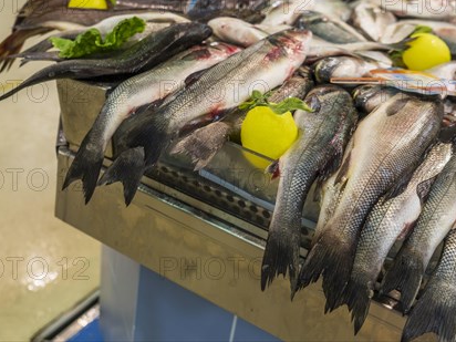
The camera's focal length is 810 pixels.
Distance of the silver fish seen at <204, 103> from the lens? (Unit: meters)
It's about 1.084 m away.
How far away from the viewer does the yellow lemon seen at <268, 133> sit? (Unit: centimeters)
Around 102.8 cm.
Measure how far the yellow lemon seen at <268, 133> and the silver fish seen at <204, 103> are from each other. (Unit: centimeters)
It comes to 11.0 cm.
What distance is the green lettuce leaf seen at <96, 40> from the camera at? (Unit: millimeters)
It's 1233 mm away.
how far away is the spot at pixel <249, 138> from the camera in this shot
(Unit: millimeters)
That's 1047 mm.
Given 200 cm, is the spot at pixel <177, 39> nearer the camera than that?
Yep
